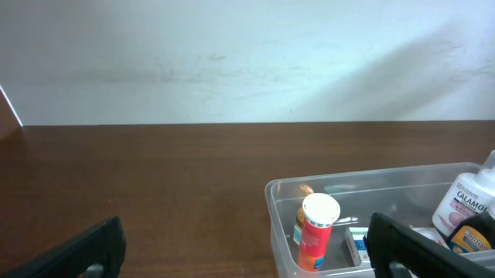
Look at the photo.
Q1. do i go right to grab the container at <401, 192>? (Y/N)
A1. Y

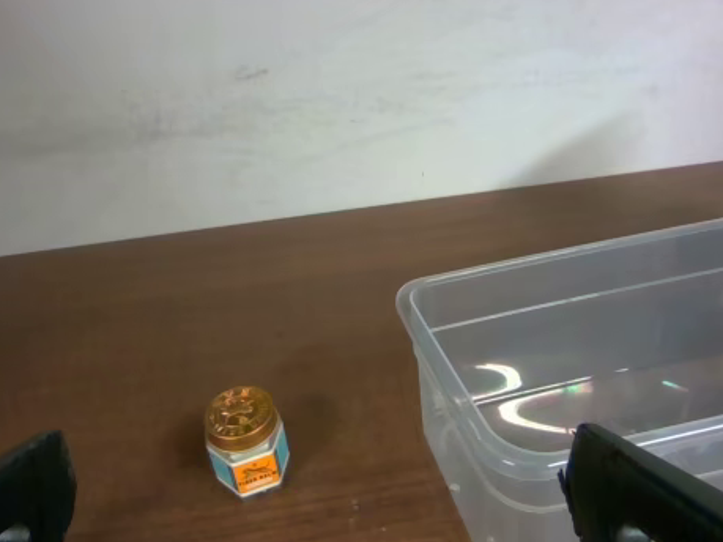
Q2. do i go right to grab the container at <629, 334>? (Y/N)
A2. Y

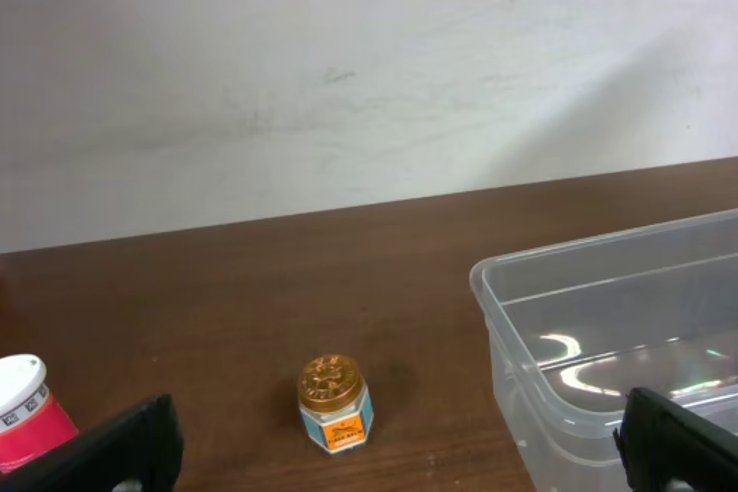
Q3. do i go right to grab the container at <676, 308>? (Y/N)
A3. Y

